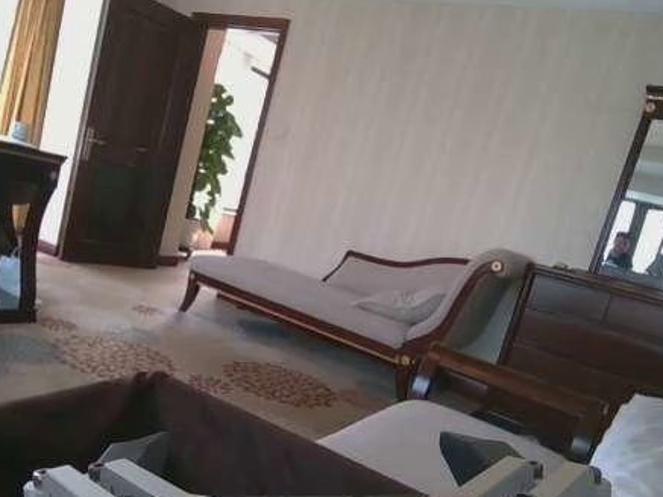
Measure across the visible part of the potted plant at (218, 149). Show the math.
True span ≈ 118.4 cm
Endpoints: (201, 233), (230, 96)
Apparent span = √((230 − 201)² + (233 − 96)²) = 140 px
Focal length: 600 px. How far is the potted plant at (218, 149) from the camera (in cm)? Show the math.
Depth = focal length × true span ÷ apparent span = 600 × 118.4 ÷ 140 = 507.4 cm
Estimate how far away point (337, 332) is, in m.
3.24
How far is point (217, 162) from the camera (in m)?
5.09
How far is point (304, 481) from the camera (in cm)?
60.1
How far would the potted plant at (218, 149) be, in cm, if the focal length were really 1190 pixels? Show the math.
Depth = focal length × true span ÷ apparent span = 1190 × 118.4 ÷ 140 = 1006.4 cm
